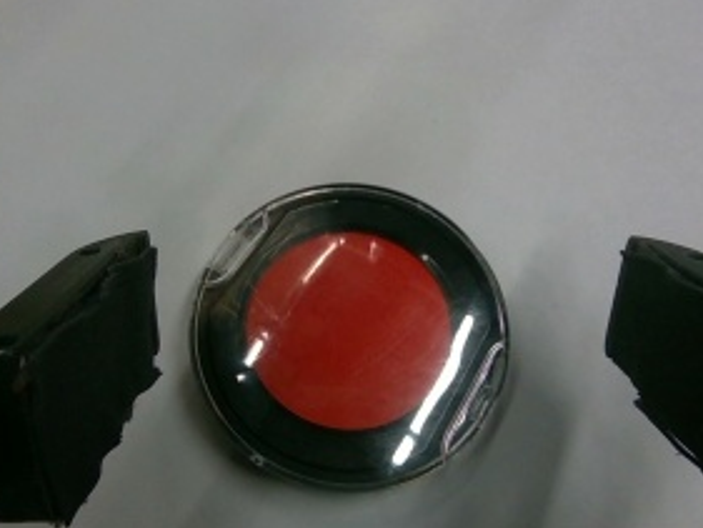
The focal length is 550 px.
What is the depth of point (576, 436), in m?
0.107
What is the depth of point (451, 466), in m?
0.104
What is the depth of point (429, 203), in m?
0.129
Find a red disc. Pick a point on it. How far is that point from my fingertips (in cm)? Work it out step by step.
Where the fingertips would meet: pixel (379, 279), depth ≈ 11.4 cm
Red disc: pixel (348, 311), depth ≈ 10.8 cm
Forward = object depth - fingertip depth = 10.8 - 11.4 = -0.6 cm
Right of the fingertips ≈ -0.6 cm
Down from the fingertips ≈ 0.6 cm
Straight-line distance = √(forward² + right² + down²) = √((-0.6)² + (-0.6)² + 0.6²) = 1.0 cm
